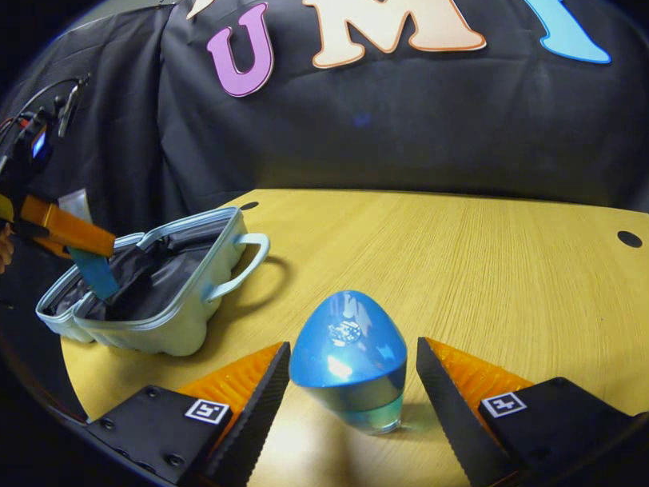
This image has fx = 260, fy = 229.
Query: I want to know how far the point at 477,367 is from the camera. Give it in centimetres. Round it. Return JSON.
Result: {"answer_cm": 9}
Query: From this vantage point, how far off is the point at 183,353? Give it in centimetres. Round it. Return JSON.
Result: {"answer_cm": 23}
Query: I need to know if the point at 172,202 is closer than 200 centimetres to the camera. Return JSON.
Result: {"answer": true}
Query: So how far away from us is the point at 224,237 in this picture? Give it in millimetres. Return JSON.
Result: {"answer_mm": 339}
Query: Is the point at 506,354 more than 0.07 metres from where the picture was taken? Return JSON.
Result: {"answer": true}
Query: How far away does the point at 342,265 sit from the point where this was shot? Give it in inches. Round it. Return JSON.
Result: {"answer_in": 14}
